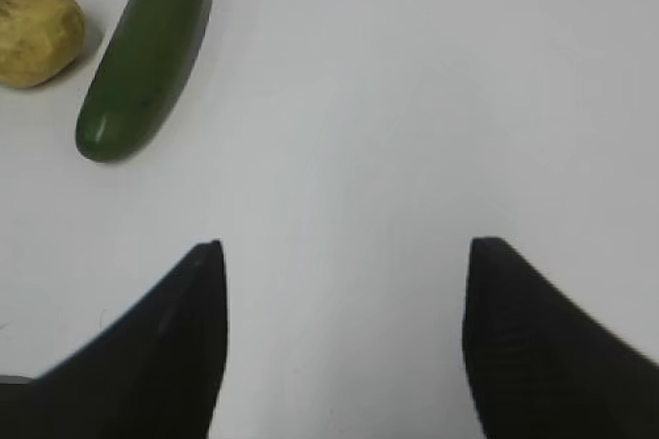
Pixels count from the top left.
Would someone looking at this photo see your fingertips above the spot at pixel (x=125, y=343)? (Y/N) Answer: Y.
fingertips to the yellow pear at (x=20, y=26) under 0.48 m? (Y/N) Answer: Y
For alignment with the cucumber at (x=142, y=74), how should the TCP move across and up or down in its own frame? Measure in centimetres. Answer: Move the gripper 11.9 cm left and 5.0 cm down.
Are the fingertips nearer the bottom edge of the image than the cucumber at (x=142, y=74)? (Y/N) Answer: Y.
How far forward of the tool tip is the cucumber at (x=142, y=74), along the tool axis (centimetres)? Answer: Approximately 28.4 cm.
